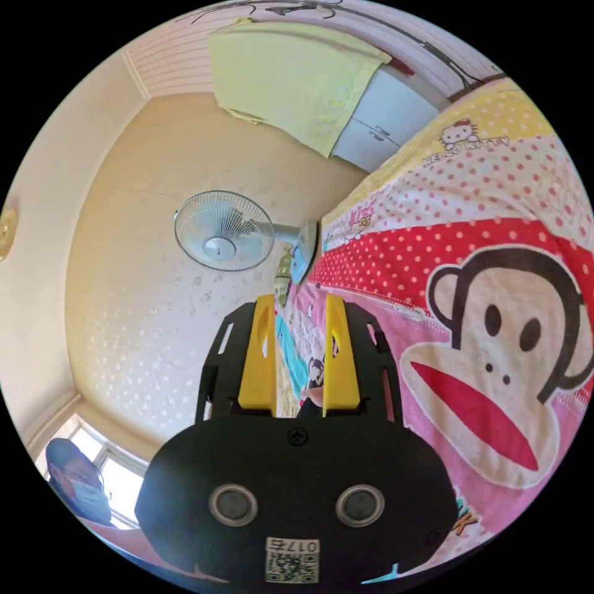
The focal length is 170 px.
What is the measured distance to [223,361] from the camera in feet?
0.239

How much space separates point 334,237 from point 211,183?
3.463ft

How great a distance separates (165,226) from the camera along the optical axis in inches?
36.48

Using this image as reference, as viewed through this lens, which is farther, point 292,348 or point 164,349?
point 164,349

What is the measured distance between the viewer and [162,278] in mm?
985

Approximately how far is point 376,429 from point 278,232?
2.750 feet

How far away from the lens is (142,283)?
95.1 centimetres

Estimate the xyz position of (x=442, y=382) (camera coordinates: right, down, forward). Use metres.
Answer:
(0.146, 0.080, 0.127)

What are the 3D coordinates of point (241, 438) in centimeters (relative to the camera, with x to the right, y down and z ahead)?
(-1.7, 4.2, 4.3)

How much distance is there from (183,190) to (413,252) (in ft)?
4.550

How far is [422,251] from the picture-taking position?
18.3cm

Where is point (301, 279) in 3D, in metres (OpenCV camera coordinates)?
(0.017, -0.100, 0.735)

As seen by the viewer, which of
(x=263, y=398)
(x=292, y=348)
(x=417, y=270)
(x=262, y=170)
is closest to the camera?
(x=263, y=398)

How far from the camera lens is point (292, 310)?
75.4 cm

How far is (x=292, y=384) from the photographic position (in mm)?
512

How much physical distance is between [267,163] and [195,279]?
0.972 meters

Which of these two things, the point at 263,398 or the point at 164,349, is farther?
the point at 164,349

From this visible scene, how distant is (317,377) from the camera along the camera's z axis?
370mm

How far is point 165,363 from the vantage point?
107.4 cm

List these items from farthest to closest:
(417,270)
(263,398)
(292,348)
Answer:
1. (292,348)
2. (417,270)
3. (263,398)

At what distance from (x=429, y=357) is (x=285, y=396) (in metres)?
0.491

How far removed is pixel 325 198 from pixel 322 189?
0.082m

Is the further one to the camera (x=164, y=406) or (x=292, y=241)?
(x=164, y=406)
